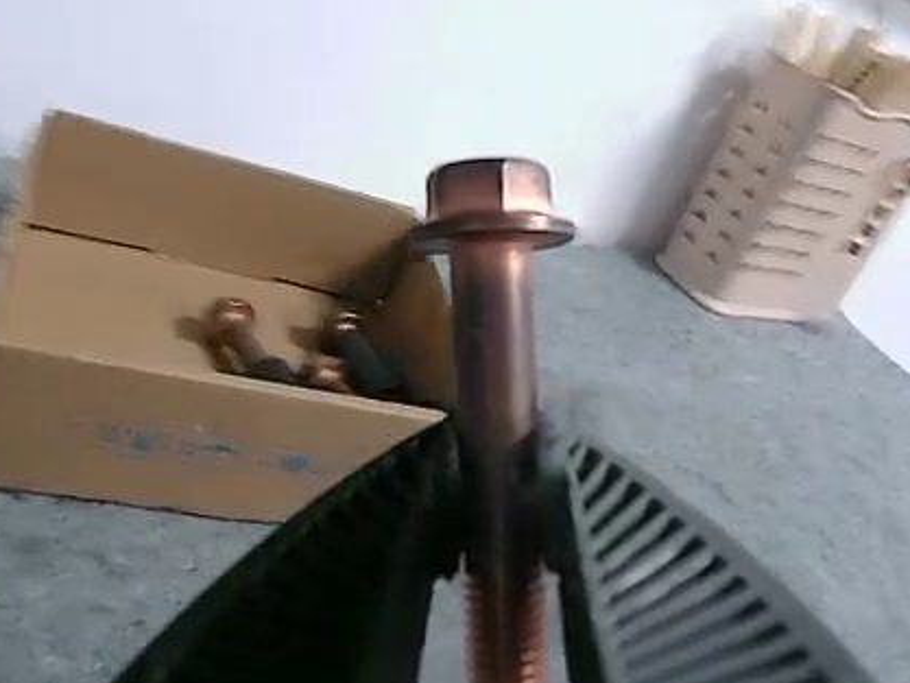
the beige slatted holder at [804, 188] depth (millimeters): 613
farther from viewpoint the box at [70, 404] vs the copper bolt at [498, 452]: box
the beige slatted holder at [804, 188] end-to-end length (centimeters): 20.3
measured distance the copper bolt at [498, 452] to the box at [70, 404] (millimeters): 195
